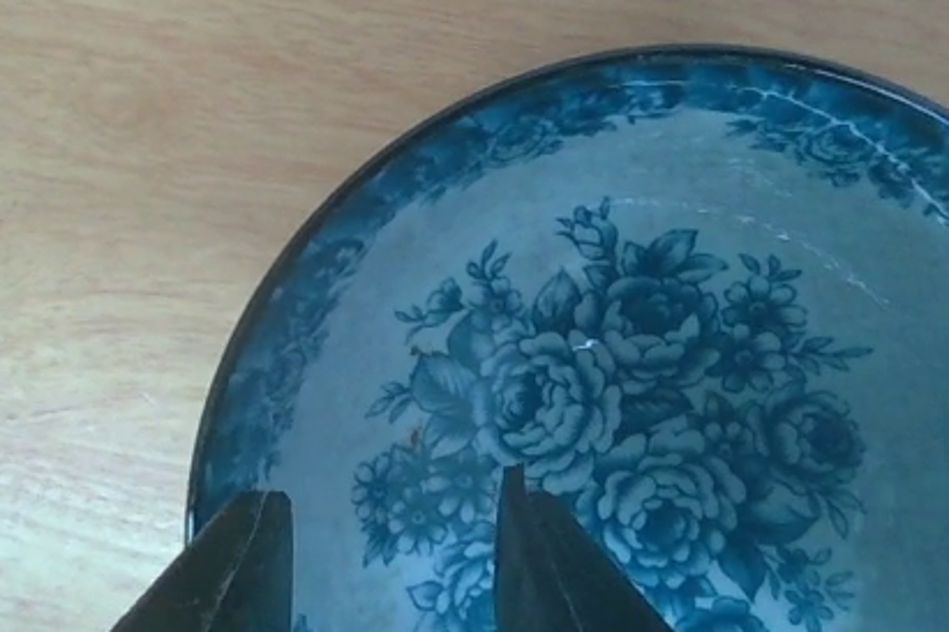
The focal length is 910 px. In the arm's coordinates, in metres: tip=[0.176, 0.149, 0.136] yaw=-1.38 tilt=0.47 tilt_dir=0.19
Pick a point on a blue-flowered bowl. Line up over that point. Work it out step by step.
Blue-flowered bowl: pixel (767, 312)
Where the gripper would land: (395, 456)
Offset right in the image ~ 0.057 m
Offset up in the image ~ 0.021 m
Image right, in the arm's axes = (cos(yaw), sin(yaw)) = (cos(-1.38), sin(-1.38)) = (0.190, -0.982)
Image up, in the arm's axes = (-sin(yaw), cos(yaw)) = (0.982, 0.190)
Move = offset right * image right + offset up * image up = 0.057 * (0.190, -0.982) + 0.021 * (0.982, 0.190) = (0.031, -0.052) m
New position = tip + move = (0.176, 0.149) + (0.031, -0.052) = (0.207, 0.097) m
Length of the move = sqrt(0.031**2 + (-0.052)**2) = 0.061 m
Lined up to begin with (within 0.02 m)? 0.061 >= 0.02, so no
